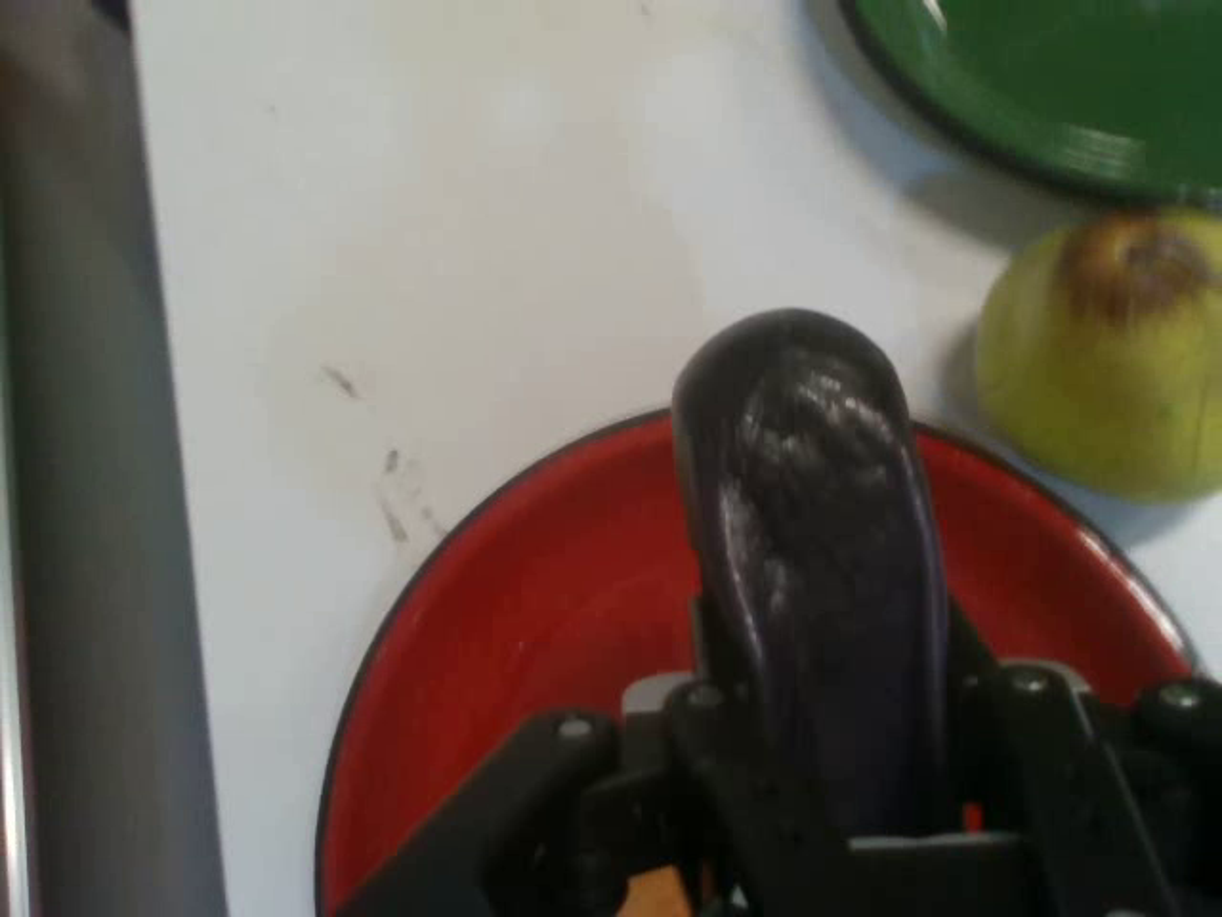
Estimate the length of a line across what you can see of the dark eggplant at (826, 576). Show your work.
True size ~ 3.3 cm
Opposite edges: (702, 596), (940, 558)
Size in pixels = sqrt((940 - 702)**2 + (596 - 558)**2) = 241 px
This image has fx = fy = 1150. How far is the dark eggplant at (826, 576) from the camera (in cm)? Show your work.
Distance from the camera = focal length * true size / size in pixels = 1150 * 3.3 / 241 = 15.7 cm
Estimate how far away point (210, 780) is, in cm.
37.2
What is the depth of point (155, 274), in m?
0.422
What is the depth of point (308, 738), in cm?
36.7
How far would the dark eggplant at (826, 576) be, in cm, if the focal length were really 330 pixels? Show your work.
Distance from the camera = focal length * true size / size in pixels = 330 * 3.3 / 241 = 4.5 cm
